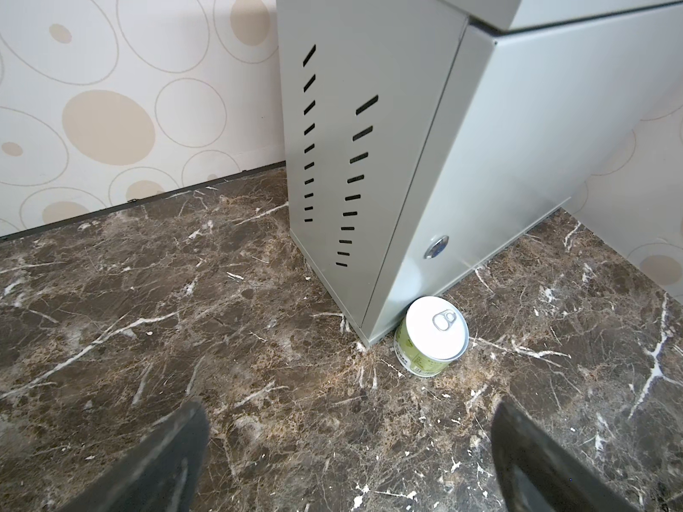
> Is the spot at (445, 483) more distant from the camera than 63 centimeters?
no
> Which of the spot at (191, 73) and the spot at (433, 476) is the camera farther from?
spot at (191, 73)
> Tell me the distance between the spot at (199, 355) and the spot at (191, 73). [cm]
37.6
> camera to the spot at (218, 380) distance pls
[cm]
33.9
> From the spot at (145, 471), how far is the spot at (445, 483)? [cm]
33.3
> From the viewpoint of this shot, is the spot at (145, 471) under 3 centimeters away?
no
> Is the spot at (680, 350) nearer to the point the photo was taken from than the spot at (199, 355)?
no
